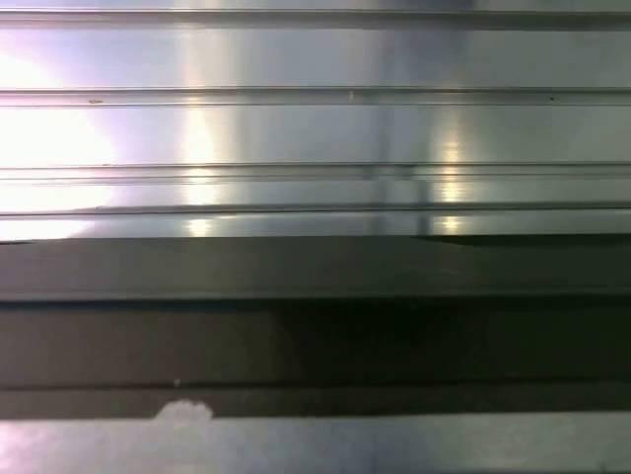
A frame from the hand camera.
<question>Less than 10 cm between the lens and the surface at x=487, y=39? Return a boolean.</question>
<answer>False</answer>
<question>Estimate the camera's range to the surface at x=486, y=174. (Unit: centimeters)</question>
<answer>24.7</answer>
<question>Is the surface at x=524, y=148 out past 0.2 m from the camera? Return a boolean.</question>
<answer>True</answer>
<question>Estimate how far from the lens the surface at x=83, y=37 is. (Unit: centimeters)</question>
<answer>20.6</answer>
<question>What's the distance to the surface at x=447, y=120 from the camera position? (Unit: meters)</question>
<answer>0.235</answer>
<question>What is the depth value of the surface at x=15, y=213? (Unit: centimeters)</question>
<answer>23.6</answer>
